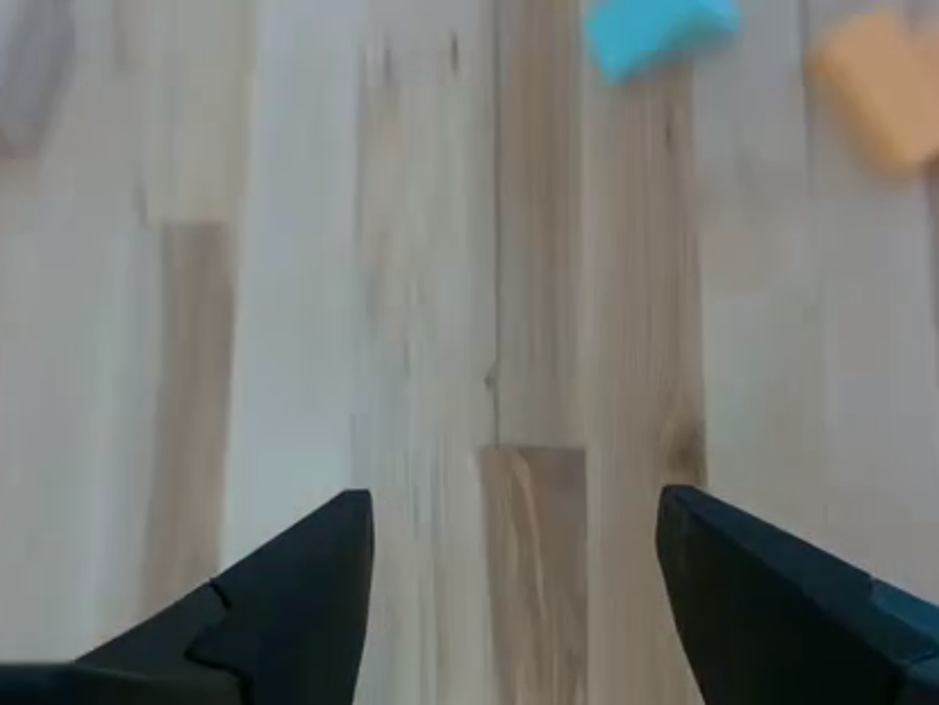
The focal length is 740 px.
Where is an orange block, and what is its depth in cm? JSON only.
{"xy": [906, 121], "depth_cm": 27.0}
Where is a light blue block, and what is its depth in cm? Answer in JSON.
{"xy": [662, 19], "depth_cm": 27.2}
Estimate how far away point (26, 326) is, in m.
0.281
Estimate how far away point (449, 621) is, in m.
0.262
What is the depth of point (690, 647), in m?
0.096
